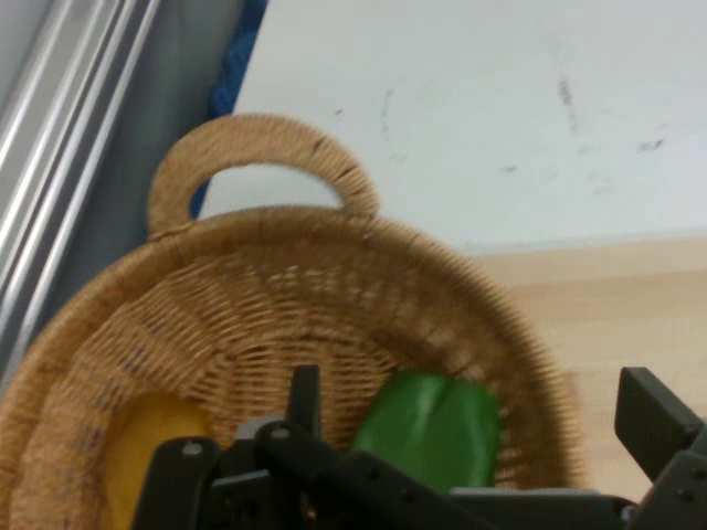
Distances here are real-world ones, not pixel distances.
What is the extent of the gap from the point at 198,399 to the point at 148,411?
4.6 cm

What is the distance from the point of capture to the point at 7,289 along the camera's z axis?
1.584 ft

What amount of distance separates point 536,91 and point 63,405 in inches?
13.31

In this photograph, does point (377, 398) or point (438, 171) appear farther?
point (438, 171)

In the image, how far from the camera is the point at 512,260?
38.0 cm

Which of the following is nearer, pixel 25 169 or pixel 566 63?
pixel 566 63

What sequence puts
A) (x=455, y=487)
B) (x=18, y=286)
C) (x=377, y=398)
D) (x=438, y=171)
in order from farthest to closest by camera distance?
(x=18, y=286), (x=438, y=171), (x=377, y=398), (x=455, y=487)

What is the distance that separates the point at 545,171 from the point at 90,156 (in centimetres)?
36.6

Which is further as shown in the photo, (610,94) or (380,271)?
(610,94)

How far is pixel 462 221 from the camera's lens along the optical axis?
415mm

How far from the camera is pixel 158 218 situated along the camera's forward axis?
1.039 feet

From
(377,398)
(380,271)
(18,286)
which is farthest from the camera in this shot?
(18,286)

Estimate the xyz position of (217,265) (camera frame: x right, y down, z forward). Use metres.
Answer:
(-0.071, 0.001, 0.345)

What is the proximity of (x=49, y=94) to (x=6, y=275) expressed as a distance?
157mm

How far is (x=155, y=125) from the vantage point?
0.750 m

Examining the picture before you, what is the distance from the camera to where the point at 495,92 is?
0.445 meters

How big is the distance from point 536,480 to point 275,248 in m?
0.165

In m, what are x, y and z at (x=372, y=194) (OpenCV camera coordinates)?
(0.009, -0.032, 0.308)

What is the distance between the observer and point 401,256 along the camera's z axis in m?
0.323

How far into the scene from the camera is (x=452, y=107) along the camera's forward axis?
1.459ft

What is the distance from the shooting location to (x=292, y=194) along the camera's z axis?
1.429 feet

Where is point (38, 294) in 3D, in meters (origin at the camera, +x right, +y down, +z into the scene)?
(-0.237, 0.023, 0.506)

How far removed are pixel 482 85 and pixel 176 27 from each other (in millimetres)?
475
